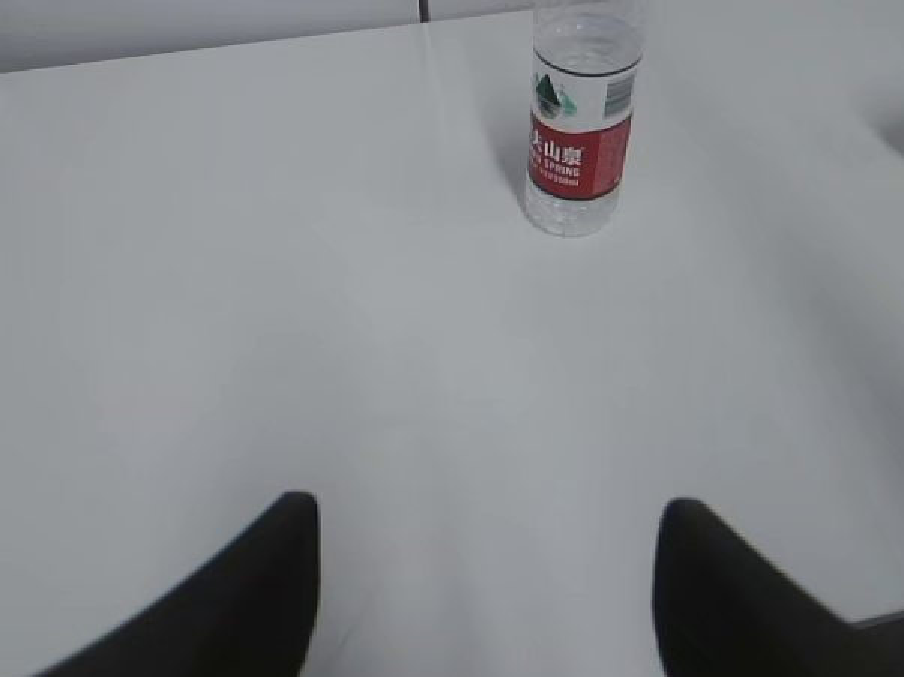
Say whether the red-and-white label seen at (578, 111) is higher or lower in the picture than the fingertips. Higher.
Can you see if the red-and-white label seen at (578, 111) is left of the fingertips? No.
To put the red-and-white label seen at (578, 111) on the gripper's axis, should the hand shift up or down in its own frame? Up.
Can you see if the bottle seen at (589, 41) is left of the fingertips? No.
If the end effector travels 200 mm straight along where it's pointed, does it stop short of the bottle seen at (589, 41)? Yes.
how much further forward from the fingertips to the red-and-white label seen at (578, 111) 12.8 in.
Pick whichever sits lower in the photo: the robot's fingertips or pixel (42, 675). Pixel (42, 675).
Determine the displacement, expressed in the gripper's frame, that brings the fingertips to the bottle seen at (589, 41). 2.0 in to the right / 3.1 in up / 12.5 in forward.
